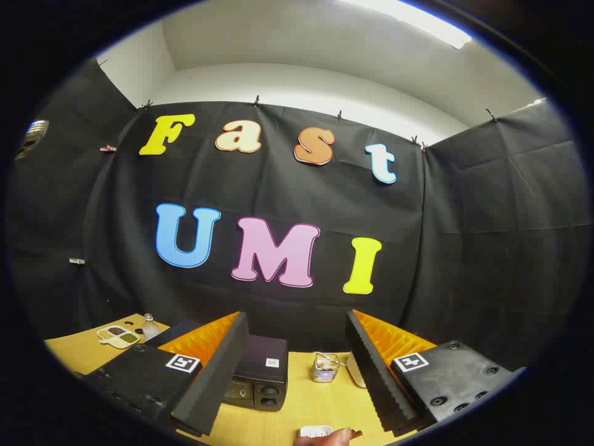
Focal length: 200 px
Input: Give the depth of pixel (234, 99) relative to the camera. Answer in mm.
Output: Around 1032 mm.
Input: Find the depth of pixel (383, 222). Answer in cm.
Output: The camera is 95.4 cm from pixel (383, 222).
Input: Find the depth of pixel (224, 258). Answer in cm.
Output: 82.5 cm or so.
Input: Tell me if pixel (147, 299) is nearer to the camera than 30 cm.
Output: no
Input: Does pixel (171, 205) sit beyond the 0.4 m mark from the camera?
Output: yes
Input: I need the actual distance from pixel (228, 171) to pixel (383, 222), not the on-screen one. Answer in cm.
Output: About 80.7 cm, straight-line.
